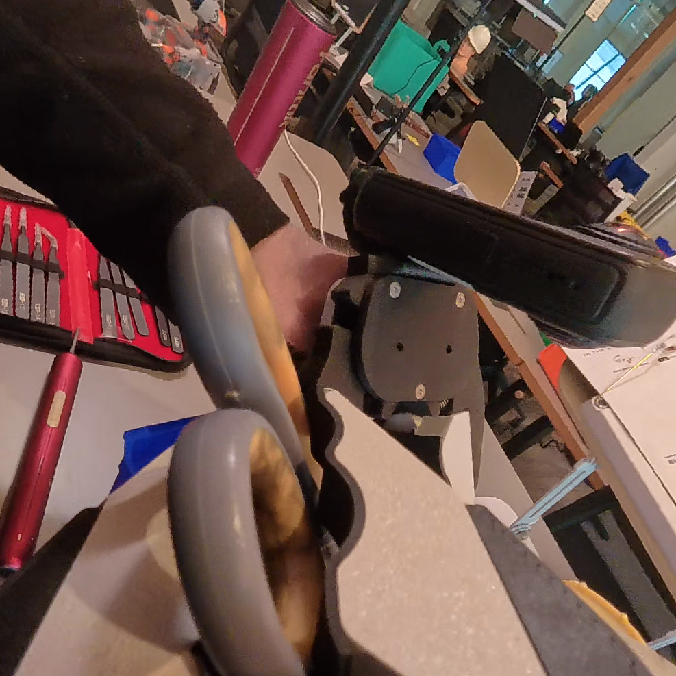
[INFO] proximity winner the spot at pixel [435, 662] vs the spot at pixel [490, 138]: spot at pixel [435, 662]
[INFO] straight-line distance the spot at pixel [451, 444] to the spot at pixel [116, 327] (metres): 0.302
[INFO] closer to viewer the spot at pixel [490, 355] vs the spot at pixel [451, 444]: spot at pixel [451, 444]
[INFO] estimated depth of the spot at pixel [196, 157] (metres): 0.267
